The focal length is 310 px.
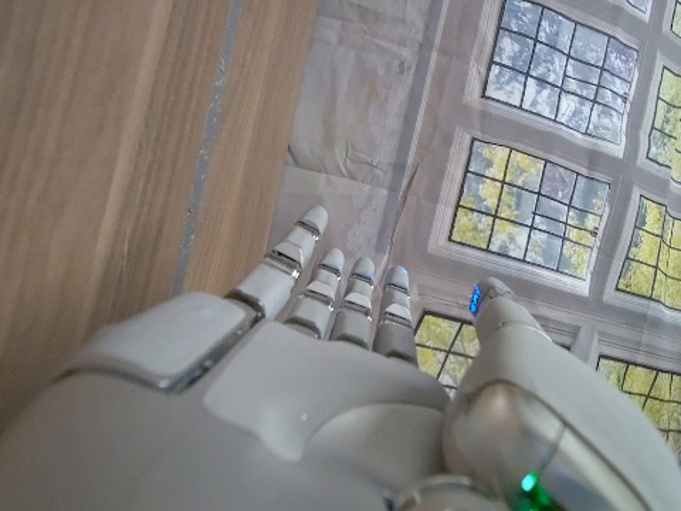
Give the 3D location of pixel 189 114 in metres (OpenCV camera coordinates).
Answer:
(-0.102, -0.089, 0.233)

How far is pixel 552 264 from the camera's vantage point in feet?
1.682

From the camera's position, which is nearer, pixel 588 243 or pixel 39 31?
pixel 39 31

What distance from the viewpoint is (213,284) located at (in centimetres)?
33.2

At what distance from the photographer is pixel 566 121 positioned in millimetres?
514

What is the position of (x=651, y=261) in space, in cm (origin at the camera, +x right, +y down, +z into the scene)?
(57.8, 1.1, 52.7)

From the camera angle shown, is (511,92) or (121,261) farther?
(511,92)

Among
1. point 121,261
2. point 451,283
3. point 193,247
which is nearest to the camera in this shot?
point 121,261

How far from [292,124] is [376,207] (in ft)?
0.600

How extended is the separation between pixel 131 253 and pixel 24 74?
9.5 cm

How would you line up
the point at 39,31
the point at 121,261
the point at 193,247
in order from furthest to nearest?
1. the point at 193,247
2. the point at 121,261
3. the point at 39,31

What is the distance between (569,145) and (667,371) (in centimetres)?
45.3

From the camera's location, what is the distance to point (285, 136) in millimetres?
500

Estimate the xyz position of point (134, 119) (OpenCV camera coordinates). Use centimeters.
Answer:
(-10.8, -6.6, 18.3)

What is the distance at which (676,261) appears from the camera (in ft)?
1.850

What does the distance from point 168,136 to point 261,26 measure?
18.3 cm

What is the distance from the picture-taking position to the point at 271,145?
0.436 metres

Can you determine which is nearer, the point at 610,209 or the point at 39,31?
the point at 39,31

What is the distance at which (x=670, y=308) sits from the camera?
1.811 ft

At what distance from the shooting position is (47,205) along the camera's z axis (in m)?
0.143

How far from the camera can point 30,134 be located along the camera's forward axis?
13.2cm

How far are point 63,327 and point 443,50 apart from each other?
57.9 centimetres

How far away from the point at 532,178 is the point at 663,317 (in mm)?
369
